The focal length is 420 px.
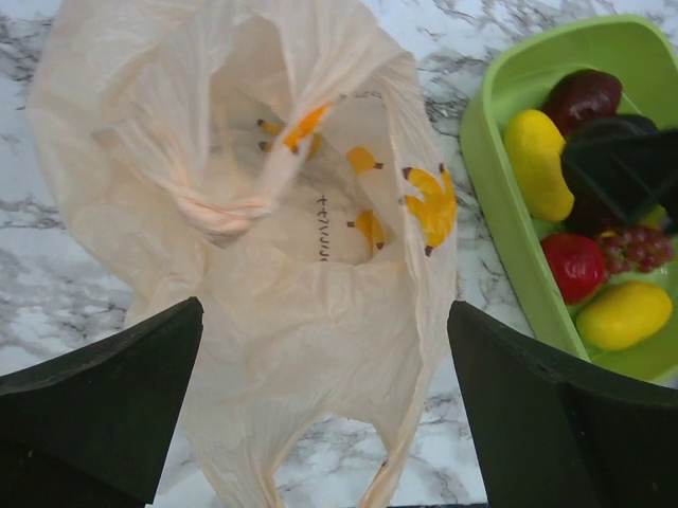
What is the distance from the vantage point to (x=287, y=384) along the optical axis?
293 mm

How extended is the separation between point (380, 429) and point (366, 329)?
7.3 centimetres

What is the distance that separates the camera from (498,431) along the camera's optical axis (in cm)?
10.5

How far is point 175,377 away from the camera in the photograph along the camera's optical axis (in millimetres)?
126

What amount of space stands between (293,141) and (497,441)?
0.561 ft

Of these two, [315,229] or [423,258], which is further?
[315,229]

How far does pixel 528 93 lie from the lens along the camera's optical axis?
47.6 cm

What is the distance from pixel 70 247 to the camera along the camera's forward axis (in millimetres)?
323

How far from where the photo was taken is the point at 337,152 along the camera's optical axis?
0.399 meters

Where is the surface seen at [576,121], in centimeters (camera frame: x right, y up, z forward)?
(24.1, 14.1, 42.1)

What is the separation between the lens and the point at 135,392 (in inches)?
4.03

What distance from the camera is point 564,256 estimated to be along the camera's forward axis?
1.298ft

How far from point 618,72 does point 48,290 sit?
2.068 feet

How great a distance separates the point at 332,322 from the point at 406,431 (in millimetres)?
90

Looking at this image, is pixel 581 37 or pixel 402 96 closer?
pixel 402 96

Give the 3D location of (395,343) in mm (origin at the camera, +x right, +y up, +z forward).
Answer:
(40, -63, 311)

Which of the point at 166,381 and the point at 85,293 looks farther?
the point at 85,293
